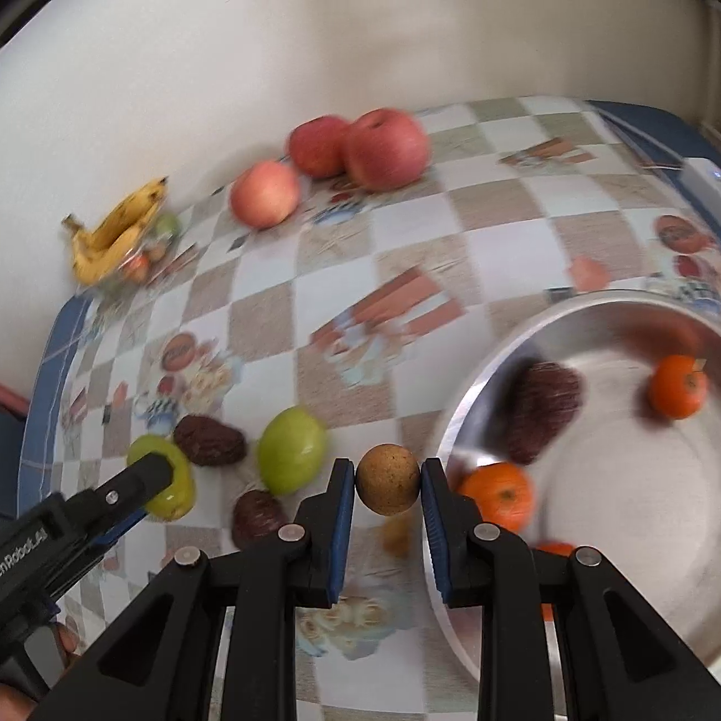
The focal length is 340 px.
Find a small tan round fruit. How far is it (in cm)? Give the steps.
Position in the image: (386, 469)
Edges: (388, 443), (388, 515)
Apparent size = 515 - 443 = 72 px
Physical size ≈ 2.6 cm
Distance from the camera = focal length × physical size / apparent size = 340 × 2.6 / 72 = 12.3 cm
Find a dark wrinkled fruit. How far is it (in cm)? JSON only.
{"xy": [207, 441], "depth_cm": 19.9}
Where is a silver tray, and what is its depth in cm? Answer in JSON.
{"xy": [641, 502], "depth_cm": 13.5}
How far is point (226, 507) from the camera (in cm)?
20.4
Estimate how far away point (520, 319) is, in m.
0.191
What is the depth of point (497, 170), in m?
0.247
